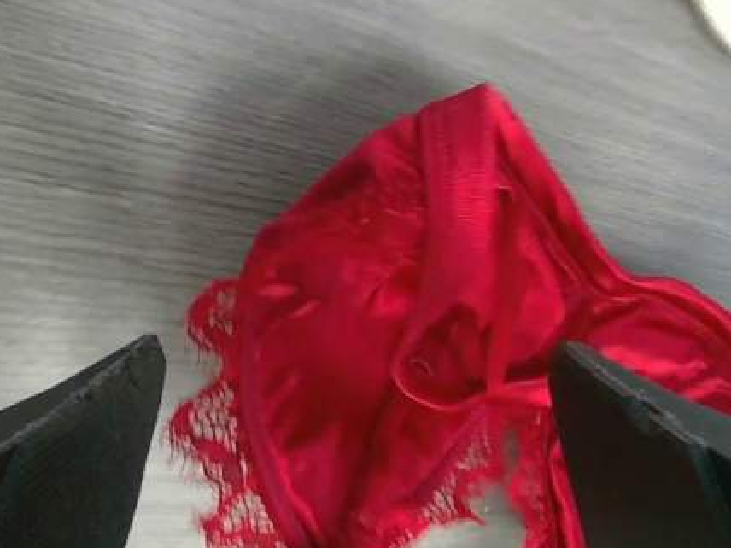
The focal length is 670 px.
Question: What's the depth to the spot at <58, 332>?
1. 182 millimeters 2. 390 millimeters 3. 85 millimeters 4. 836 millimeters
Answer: 1

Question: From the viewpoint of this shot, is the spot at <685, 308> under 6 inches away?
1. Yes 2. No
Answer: 2

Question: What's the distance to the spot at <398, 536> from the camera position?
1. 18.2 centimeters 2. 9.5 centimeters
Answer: 1

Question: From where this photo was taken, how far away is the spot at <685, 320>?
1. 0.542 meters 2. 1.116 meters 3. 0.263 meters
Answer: 3

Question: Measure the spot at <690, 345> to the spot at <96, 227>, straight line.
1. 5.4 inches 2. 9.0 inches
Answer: 2

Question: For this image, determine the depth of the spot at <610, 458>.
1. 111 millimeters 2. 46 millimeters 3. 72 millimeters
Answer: 1

